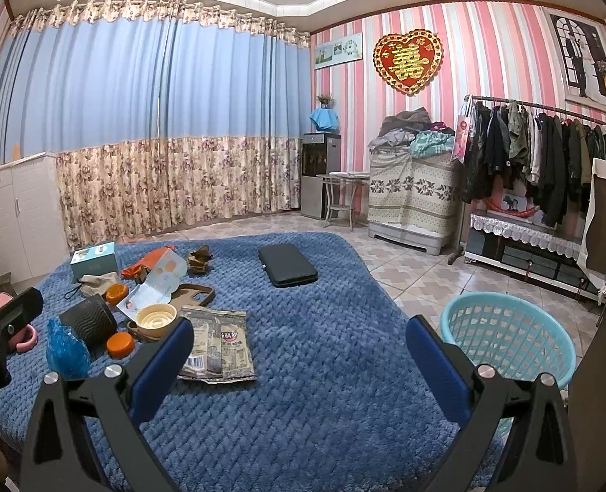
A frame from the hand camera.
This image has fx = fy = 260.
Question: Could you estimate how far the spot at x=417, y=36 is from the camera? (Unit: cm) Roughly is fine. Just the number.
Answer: 179

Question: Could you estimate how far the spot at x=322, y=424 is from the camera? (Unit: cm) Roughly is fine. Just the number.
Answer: 19

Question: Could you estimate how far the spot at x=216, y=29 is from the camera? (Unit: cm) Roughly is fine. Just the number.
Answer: 195

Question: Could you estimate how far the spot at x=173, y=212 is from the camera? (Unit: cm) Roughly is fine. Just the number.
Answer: 236

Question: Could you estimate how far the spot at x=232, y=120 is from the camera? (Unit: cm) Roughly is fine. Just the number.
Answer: 248

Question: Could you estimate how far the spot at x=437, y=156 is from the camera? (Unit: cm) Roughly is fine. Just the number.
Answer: 171

